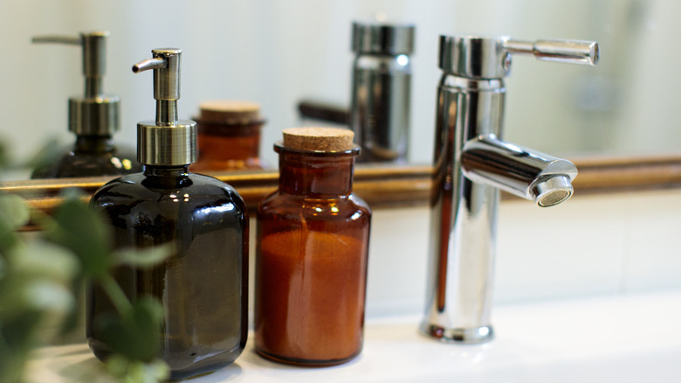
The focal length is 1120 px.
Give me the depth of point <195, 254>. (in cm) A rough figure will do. 61 centimetres from the camera.
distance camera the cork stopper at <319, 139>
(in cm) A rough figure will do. Its depth is about 64 centimetres.
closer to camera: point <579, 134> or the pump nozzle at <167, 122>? Looks like the pump nozzle at <167, 122>.
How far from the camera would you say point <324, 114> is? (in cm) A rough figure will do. Maybe 78 centimetres.
